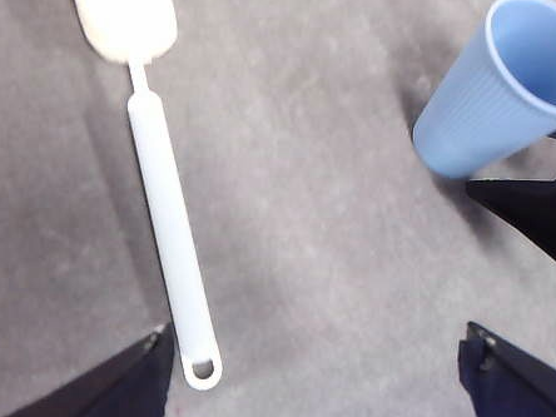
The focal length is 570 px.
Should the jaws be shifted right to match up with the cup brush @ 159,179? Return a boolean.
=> false
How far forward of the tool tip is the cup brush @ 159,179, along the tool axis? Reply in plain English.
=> 18.6 centimetres along the approach axis.
